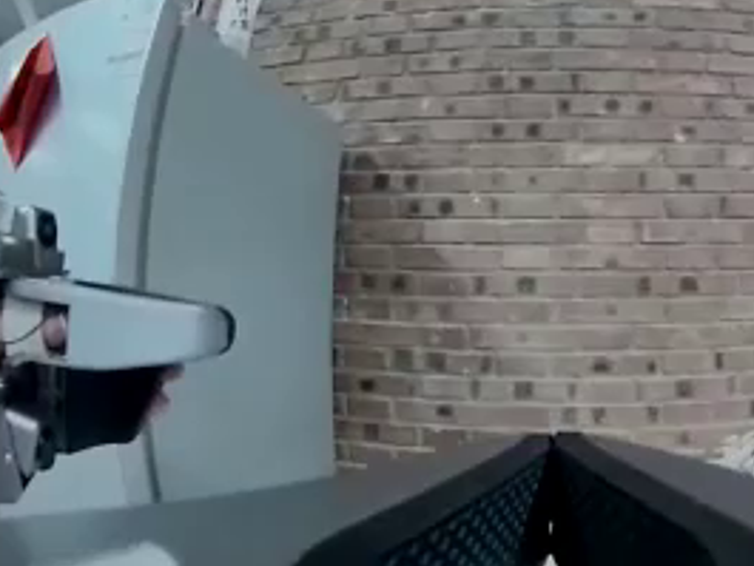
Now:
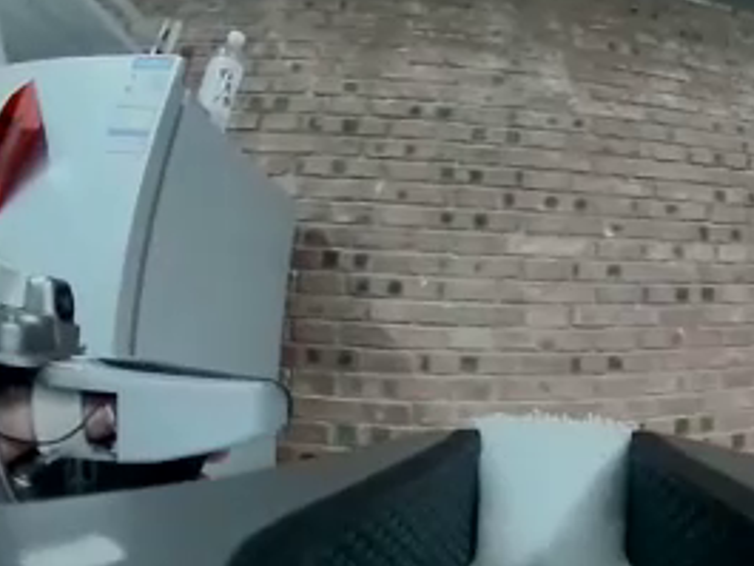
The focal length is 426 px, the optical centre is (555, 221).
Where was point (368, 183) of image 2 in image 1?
[414, 101]
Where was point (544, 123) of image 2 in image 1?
[601, 20]
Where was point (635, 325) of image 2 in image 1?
[713, 242]
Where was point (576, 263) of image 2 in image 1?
[642, 172]
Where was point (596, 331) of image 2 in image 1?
[667, 248]
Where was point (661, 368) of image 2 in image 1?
[742, 291]
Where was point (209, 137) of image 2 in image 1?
[220, 57]
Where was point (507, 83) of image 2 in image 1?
out of view
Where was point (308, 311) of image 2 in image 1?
[361, 236]
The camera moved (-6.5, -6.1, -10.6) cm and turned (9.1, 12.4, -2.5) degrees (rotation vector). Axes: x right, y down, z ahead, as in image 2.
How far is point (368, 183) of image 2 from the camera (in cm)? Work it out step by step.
Match in image 1: (414, 101)
Lens distortion: too large to triangulate
Estimated depth: about 103.5 cm
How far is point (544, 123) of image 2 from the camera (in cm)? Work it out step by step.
Match in image 1: (601, 20)
Lens distortion: too large to triangulate
Estimated depth: about 117.9 cm
